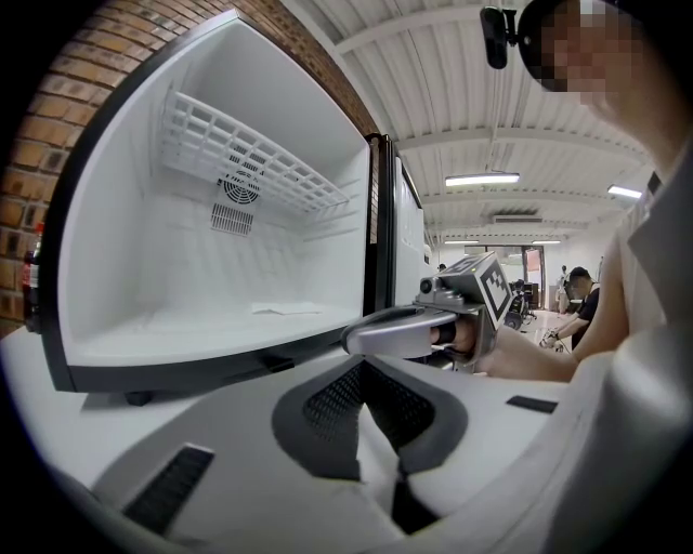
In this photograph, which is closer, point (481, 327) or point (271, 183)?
point (481, 327)

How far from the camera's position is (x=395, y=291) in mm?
311

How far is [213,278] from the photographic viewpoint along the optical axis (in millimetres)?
253

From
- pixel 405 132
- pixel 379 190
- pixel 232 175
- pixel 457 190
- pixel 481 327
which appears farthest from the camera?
pixel 457 190

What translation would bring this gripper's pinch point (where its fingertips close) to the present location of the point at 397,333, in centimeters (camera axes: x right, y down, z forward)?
(3.1, -0.2, 2.9)

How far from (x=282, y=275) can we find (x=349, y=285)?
17.0cm

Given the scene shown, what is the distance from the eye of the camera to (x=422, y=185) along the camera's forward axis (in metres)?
2.821

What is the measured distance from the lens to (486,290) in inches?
5.59

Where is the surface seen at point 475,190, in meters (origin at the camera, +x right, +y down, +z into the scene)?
(2.512, -1.772, 2.689)

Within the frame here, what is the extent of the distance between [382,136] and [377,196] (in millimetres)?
173

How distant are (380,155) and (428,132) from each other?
89.39 inches

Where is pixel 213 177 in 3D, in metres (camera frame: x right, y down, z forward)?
(-0.260, -0.184, 0.222)

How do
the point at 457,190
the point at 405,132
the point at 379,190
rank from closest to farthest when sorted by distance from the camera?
the point at 379,190
the point at 405,132
the point at 457,190

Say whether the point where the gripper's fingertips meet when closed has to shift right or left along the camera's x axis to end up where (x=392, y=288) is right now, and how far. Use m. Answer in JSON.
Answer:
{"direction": "right", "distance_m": 0.065}

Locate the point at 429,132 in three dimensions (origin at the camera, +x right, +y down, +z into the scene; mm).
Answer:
(990, -1897, 1620)

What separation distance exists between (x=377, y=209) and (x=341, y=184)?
11.3cm

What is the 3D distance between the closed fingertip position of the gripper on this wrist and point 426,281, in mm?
142

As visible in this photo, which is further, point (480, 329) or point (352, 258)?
point (352, 258)

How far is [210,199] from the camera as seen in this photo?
0.232 metres

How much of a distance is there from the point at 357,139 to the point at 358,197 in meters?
0.143

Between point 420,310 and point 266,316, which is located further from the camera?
point 266,316

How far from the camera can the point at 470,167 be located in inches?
81.15

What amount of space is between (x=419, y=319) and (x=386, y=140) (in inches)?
15.97

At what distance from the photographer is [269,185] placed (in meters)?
0.276

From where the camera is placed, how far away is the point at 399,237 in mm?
327

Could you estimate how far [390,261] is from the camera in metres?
0.308
